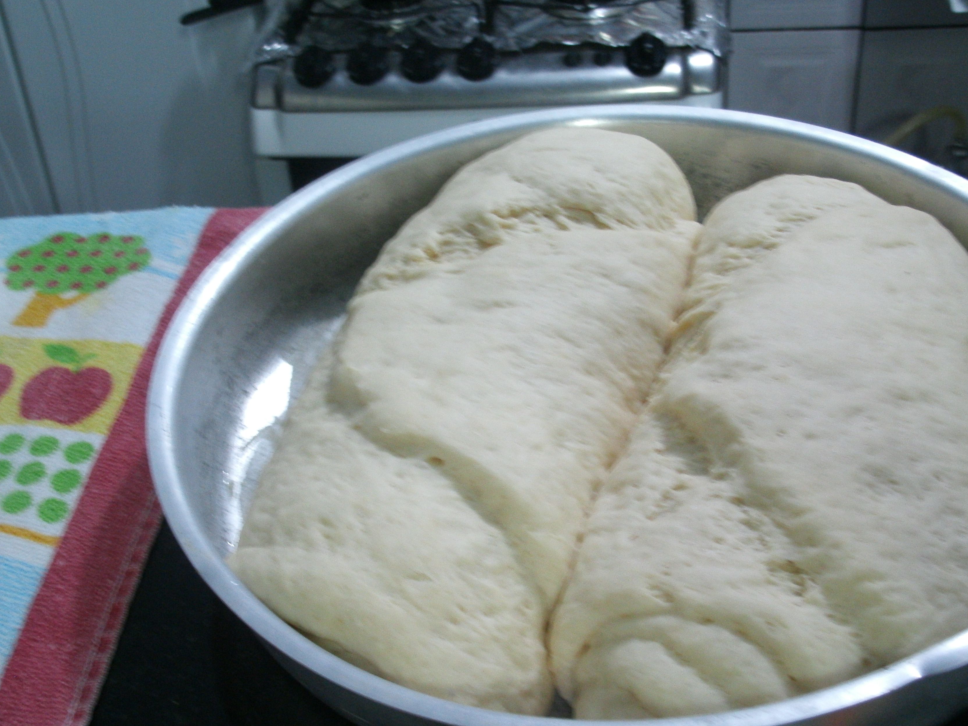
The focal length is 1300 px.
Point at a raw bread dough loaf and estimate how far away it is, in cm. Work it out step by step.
Position in the image: (476, 415)
Edges: (356, 661), (617, 134)
Size in the image = √((617 − 356)² + (661 − 134)²) = 588 px
Physical size ≈ 22.0 cm
Distance from the camera = focal length × physical size ÷ size in the image = 1300 × 22.0 ÷ 588 = 48.6 cm
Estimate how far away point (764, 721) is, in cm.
39.3
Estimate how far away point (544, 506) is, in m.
0.46
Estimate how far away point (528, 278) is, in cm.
52.2
